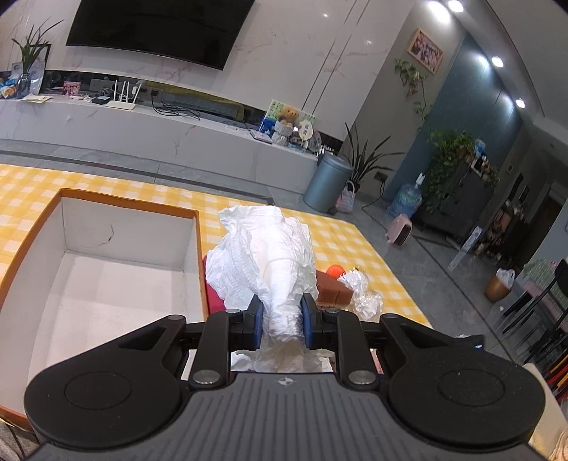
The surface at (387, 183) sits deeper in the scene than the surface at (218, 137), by 104 centimetres.
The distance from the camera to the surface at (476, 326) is 158 centimetres.
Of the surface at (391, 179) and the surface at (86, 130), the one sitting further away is the surface at (391, 179).
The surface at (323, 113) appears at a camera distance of 199 centimetres.
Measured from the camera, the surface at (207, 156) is 168 centimetres away.
